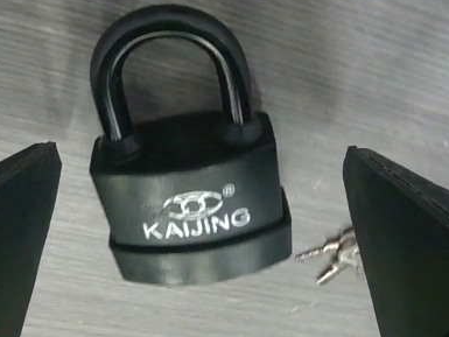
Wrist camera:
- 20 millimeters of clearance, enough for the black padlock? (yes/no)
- no
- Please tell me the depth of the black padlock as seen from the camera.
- 135 millimeters
